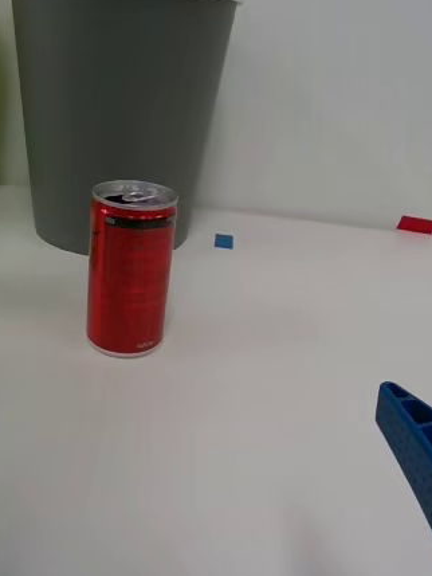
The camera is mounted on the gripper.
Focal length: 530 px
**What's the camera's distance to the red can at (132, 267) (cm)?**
31.1 centimeters

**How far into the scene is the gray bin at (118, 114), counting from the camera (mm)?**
410 millimeters

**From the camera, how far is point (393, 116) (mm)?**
604 millimeters

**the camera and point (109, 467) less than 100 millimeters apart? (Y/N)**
N

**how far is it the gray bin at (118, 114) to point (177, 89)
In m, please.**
0.052 meters

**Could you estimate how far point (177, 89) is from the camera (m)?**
0.416 meters

